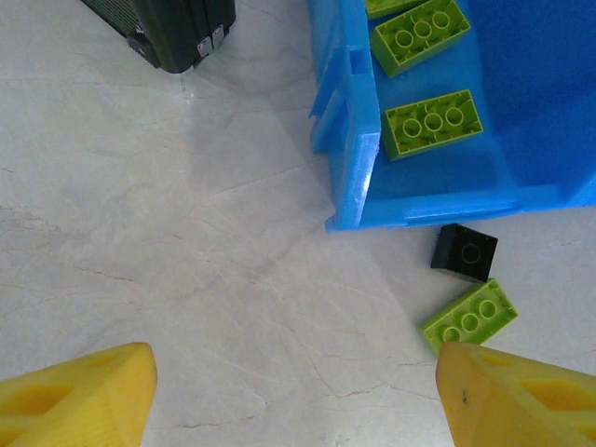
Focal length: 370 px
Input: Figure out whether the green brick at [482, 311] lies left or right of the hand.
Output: Right.
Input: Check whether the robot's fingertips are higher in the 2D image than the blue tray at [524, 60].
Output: No.
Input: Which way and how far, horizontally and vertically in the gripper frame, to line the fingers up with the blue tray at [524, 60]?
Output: 15.2 cm to the right; 6.5 cm up.
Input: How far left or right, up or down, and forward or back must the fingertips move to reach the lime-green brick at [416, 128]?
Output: 8.5 cm to the right; 2.2 cm up; 18.6 cm forward.
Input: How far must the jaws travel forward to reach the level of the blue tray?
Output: About 19.2 cm.
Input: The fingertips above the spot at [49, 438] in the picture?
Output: Yes.
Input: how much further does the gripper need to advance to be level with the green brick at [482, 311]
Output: About 13.4 cm.
